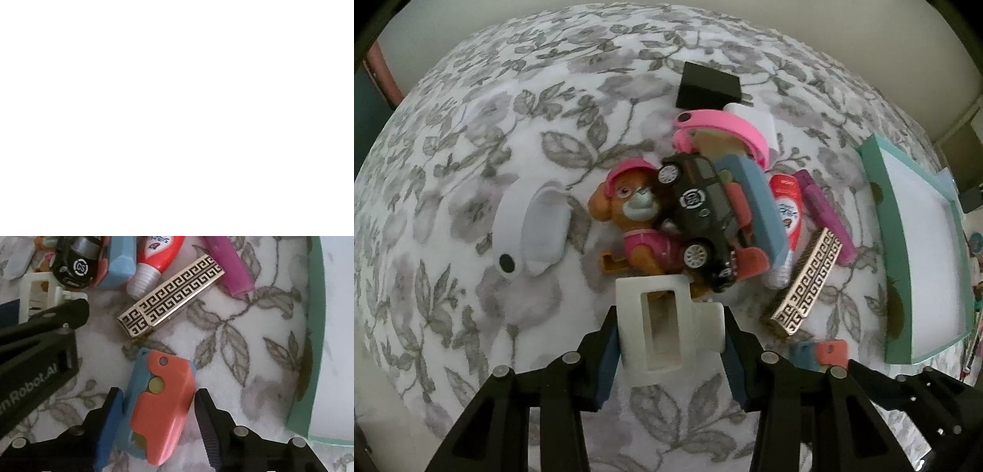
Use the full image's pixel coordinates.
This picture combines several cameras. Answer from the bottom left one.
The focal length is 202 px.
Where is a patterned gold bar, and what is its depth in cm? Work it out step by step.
Location: (172, 296)
Endpoints: (161, 283), (179, 308)
Apparent size = √((179 − 161)² + (308 − 283)²) = 31 px
Actual size ≈ 2.1 cm
Depth = focal length × actual size ÷ apparent size = 202 × 2.1 ÷ 31 = 13.7 cm
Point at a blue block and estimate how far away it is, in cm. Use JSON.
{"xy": [121, 243], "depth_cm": 11.9}
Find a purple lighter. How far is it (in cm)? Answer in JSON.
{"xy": [222, 256], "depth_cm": 13.8}
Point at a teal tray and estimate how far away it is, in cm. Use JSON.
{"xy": [314, 305], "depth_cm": 11.9}
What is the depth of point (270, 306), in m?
0.136
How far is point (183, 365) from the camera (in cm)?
11.1
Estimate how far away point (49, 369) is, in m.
0.062
